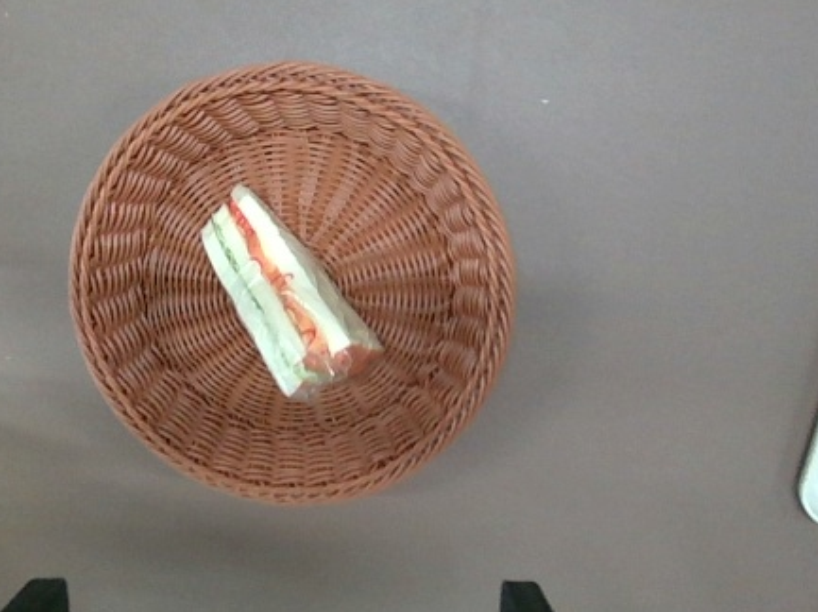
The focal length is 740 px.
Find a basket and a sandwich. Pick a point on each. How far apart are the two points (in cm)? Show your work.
Basket: at (161, 386), depth ≈ 53.4 cm
Sandwich: at (286, 291), depth ≈ 43.6 cm
Offset across the image ≈ 11.6 cm
Depth offset = 53.4 − 43.6 = 9.8 cm
Distance = √(offset across the image² + depth offset²) = √(11.6² + 9.8²) = 15.2 cm
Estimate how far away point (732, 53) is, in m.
0.477
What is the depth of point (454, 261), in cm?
50.6
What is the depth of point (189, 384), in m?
0.547
